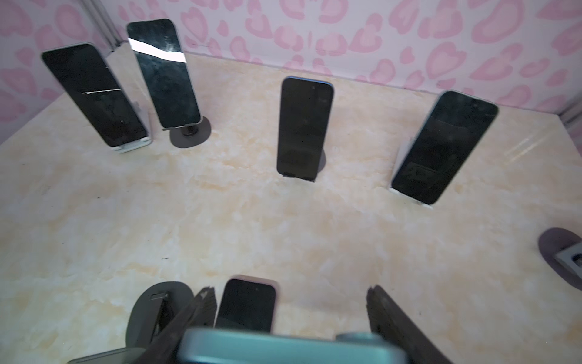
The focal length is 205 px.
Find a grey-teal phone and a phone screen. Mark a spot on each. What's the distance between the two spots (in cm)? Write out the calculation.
Grey-teal phone: pixel (283, 346), depth ~ 5.9 cm
Phone screen: pixel (157, 51), depth ~ 31.6 cm
Difference in the image plane ~ 30.8 cm
Depth difference = 31.6 - 5.9 = 25.7 cm
Distance = sqrt(difference in the image plane**2 + depth difference**2) = sqrt(30.8**2 + 25.7**2) = 40.1 cm
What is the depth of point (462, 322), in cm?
26.1
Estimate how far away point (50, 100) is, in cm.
52.8
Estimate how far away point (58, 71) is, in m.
0.299
